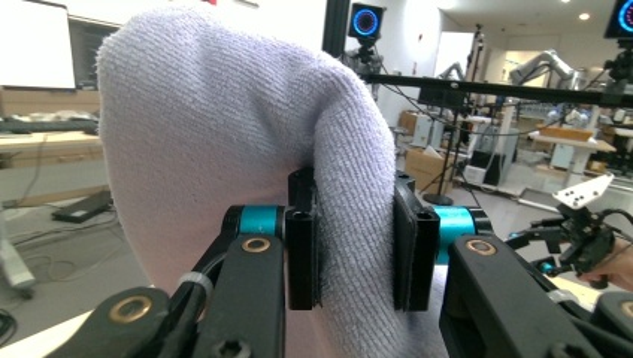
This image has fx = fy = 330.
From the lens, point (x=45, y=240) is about 168 cm away.
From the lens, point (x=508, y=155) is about 347 cm away.
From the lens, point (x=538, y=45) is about 419 cm away.
